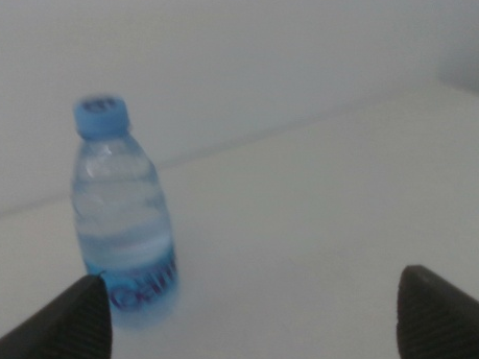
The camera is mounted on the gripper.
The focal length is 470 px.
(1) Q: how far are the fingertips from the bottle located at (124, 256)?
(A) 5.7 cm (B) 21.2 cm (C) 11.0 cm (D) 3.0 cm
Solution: B
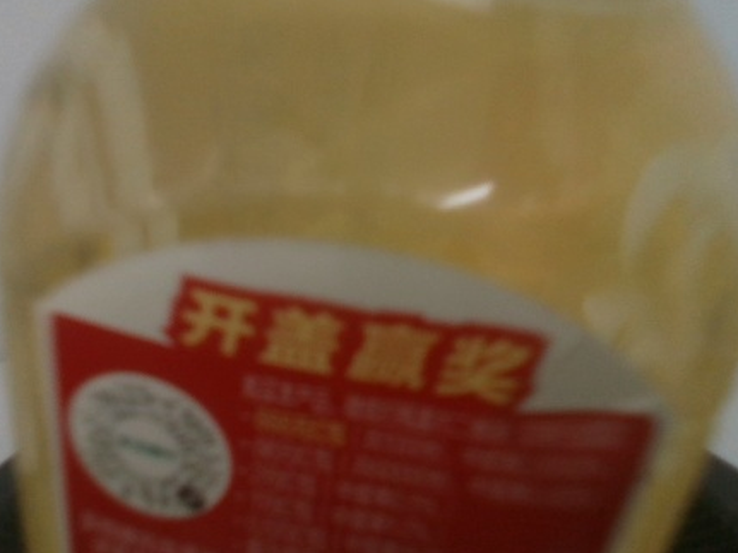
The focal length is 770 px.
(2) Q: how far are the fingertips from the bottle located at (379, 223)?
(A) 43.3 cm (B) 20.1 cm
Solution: B
